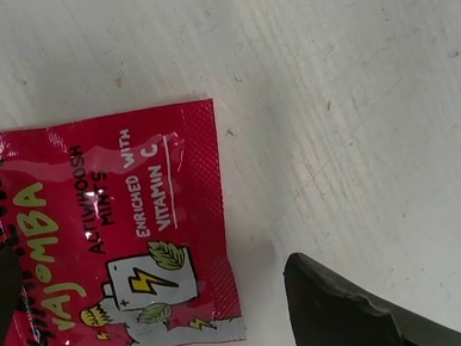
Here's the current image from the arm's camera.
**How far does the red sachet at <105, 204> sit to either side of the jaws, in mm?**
14 to the left

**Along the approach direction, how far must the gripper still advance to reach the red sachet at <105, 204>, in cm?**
1.4

